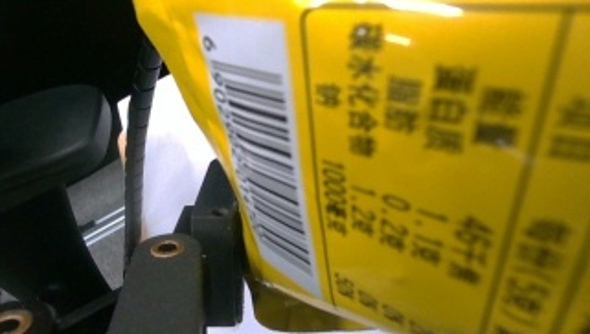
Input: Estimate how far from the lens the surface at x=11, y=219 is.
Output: ~253 mm
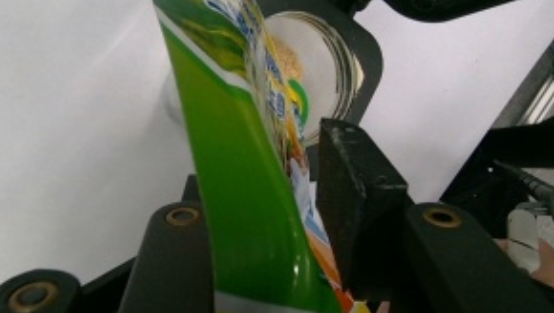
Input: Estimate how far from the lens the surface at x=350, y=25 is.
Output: ~182 mm
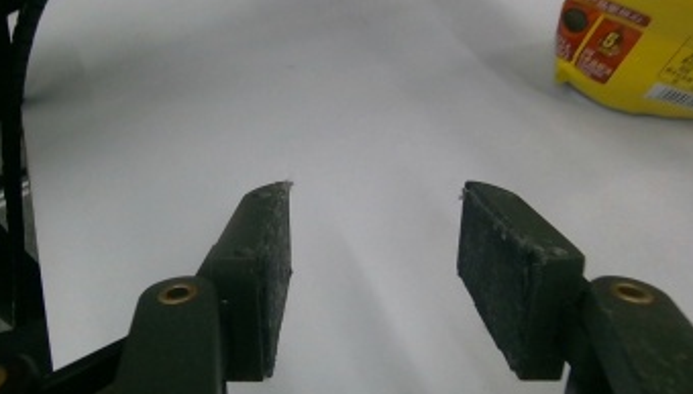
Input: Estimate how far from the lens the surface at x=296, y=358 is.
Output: ~174 mm
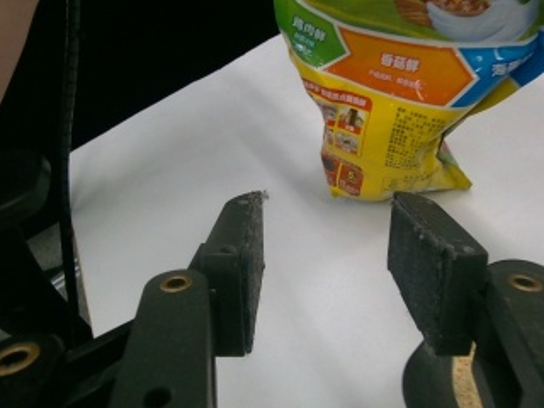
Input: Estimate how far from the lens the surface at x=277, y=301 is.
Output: ~247 mm
